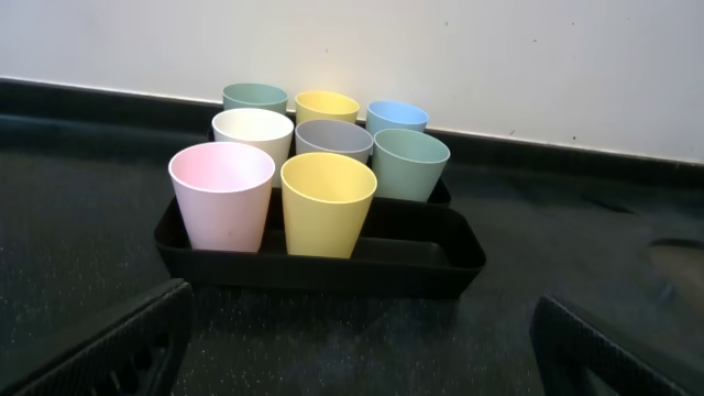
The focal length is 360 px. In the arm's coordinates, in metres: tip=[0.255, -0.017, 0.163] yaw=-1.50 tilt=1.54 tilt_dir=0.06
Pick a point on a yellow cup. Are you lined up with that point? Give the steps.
Yellow cup: pixel (328, 204)
Spot straight below the gripper: below the image
Offset right in the image ~ -0.013 m
Offset up in the image ~ 0.142 m
Image right, in the arm's axes = (cos(yaw), sin(yaw)) = (cos(-1.50), sin(-1.50)) = (0.071, -0.997)
Image up, in the arm's axes = (-sin(yaw), cos(yaw)) = (0.997, 0.071)
Move = offset right * image right + offset up * image up = -0.013 * (0.071, -0.997) + 0.142 * (0.997, 0.071) = (0.141, 0.023) m
New position = tip + move = (0.255, -0.017) + (0.141, 0.023) = (0.396, 0.006) m
Distance to move = sqrt(0.141**2 + 0.023**2) = 0.143 m
Lined up (within 0.02 m)? 0.143 >= 0.02, so no
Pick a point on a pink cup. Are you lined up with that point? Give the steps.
Pink cup: pixel (223, 198)
Spot straight below the gripper: below the image
Offset right in the image ~ -0.083 m
Offset up in the image ~ 0.136 m
Image right, in the arm's axes = (cos(yaw), sin(yaw)) = (cos(-1.50), sin(-1.50)) = (0.071, -0.997)
Image up, in the arm's axes = (-sin(yaw), cos(yaw)) = (0.997, 0.071)
Move = offset right * image right + offset up * image up = -0.083 * (0.071, -0.997) + 0.136 * (0.997, 0.071) = (0.130, 0.092) m
New position = tip + move = (0.255, -0.017) + (0.130, 0.092) = (0.385, 0.075) m
Distance to move = sqrt(0.130**2 + 0.092**2) = 0.159 m
Lined up (within 0.02 m)? 0.159 >= 0.02, so no
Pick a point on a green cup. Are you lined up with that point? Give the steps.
Green cup: pixel (409, 163)
Spot straight below the gripper: below the image
Offset right in the image ~ 0.052 m
Offset up in the image ~ 0.235 m
Image right, in the arm's axes = (cos(yaw), sin(yaw)) = (cos(-1.50), sin(-1.50)) = (0.071, -0.997)
Image up, in the arm's axes = (-sin(yaw), cos(yaw)) = (0.997, 0.071)
Move = offset right * image right + offset up * image up = 0.052 * (0.071, -0.997) + 0.235 * (0.997, 0.071) = (0.238, -0.035) m
New position = tip + move = (0.255, -0.017) + (0.238, -0.035) = (0.493, -0.052) m
Distance to move = sqrt(0.238**2 + (-0.035)**2) = 0.241 m
Lined up (within 0.02 m)? 0.241 >= 0.02, so no
